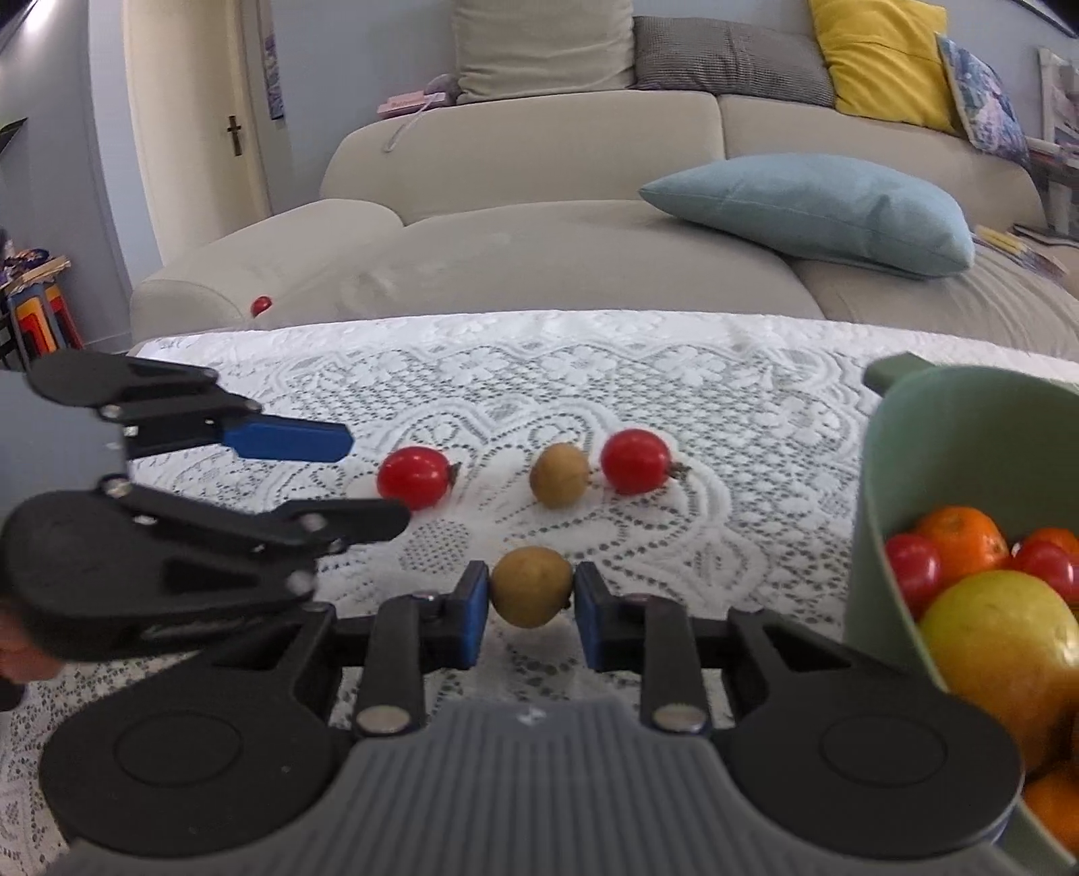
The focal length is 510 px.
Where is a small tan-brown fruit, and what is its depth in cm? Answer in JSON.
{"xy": [560, 476], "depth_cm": 21.1}
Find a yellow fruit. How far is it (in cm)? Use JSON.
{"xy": [530, 579], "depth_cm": 13.6}
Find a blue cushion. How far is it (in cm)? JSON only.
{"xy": [826, 208], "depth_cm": 47.4}
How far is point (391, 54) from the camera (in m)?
1.027
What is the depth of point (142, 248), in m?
1.578
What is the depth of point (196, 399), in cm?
15.7
